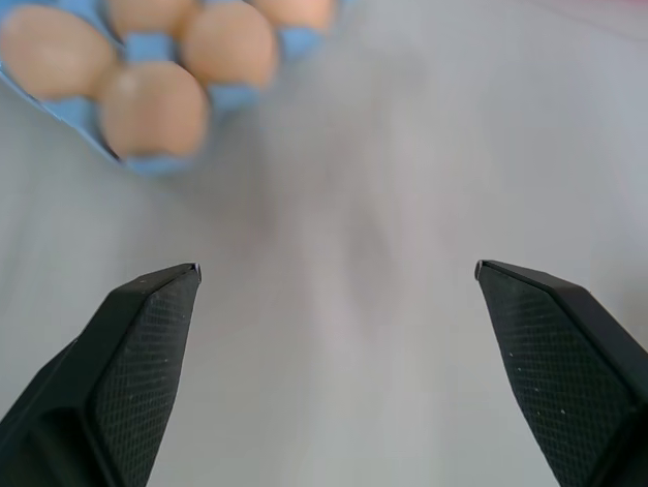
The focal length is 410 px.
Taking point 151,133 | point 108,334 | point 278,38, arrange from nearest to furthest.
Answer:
point 108,334 → point 151,133 → point 278,38

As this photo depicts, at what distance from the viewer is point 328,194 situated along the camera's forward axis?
18.5 centimetres

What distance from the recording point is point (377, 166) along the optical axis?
192mm

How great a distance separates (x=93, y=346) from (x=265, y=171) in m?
0.136

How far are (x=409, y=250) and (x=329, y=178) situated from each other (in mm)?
50

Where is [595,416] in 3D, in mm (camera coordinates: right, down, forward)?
(41, 26, 62)

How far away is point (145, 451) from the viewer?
6.9cm

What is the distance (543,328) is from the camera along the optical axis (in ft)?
0.244

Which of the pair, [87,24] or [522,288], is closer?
[522,288]

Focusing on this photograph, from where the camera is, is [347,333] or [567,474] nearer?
[567,474]

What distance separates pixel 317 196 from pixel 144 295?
11.9cm

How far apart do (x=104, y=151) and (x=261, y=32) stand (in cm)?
8.2

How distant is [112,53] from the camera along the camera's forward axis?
0.567ft

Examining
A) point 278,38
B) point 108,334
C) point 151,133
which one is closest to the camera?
point 108,334

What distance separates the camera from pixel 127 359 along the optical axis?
2.48 inches

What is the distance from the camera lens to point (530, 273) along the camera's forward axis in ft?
0.277

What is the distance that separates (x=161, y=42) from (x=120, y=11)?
0.024m

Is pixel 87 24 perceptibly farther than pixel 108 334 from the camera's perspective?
Yes

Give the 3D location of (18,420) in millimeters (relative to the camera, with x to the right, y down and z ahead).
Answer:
(-41, 24, 54)

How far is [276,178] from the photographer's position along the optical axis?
0.187 m

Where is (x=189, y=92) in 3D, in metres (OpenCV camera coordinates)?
(-0.053, -0.059, 0.159)

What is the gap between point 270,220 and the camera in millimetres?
178

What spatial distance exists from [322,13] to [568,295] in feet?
0.569
